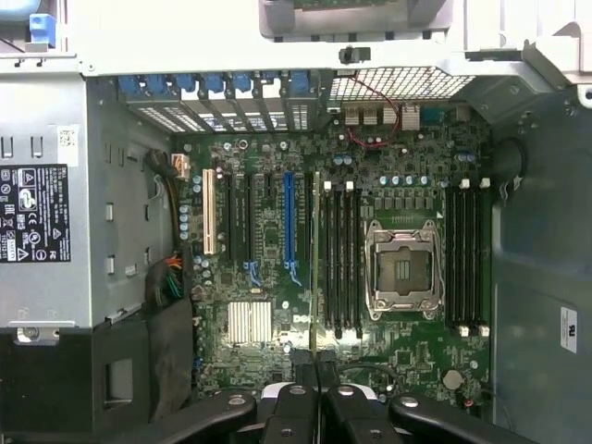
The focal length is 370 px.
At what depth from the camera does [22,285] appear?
9.33 inches

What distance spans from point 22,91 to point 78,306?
14.4 cm

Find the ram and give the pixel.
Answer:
(316,260)

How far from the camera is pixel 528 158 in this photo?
309 millimetres

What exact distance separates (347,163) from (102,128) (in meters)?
0.218

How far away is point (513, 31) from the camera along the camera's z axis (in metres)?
0.385

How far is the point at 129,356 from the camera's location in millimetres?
255

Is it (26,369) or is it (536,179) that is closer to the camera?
(26,369)

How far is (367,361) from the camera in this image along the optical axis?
37.8cm

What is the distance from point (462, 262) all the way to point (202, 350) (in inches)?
11.21

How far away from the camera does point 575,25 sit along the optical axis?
225 mm

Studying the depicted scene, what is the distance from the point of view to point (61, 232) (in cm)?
23.6

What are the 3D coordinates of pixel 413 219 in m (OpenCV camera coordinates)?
(0.120, -0.007, 0.372)

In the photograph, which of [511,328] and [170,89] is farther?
[511,328]

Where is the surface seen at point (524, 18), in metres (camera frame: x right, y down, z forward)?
(0.245, -0.221, 0.384)

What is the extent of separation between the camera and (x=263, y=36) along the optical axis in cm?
39.2

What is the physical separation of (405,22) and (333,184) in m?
0.193

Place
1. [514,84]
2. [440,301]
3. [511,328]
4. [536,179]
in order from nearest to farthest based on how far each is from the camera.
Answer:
1. [514,84]
2. [536,179]
3. [511,328]
4. [440,301]

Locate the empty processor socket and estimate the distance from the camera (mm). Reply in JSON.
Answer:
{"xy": [402, 268], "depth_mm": 371}
